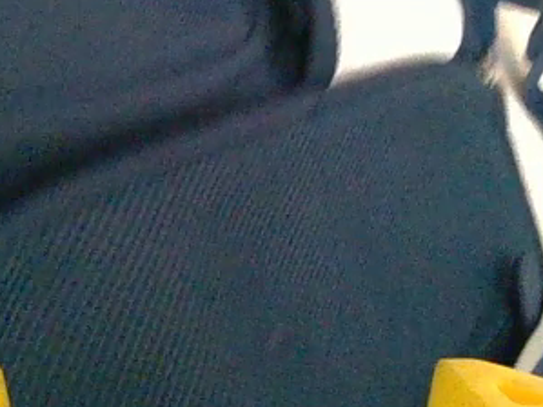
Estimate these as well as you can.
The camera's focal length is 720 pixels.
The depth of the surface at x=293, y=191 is 17.2cm.
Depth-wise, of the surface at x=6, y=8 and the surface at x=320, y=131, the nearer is the surface at x=6, y=8.
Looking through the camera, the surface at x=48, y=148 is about 13.4cm away.
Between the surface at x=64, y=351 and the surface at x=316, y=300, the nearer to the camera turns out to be the surface at x=64, y=351.
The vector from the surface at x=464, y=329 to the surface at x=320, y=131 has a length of 9.0cm.
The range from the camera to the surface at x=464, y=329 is 23.1cm.
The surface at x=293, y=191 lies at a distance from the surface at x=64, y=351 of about 6.7cm.
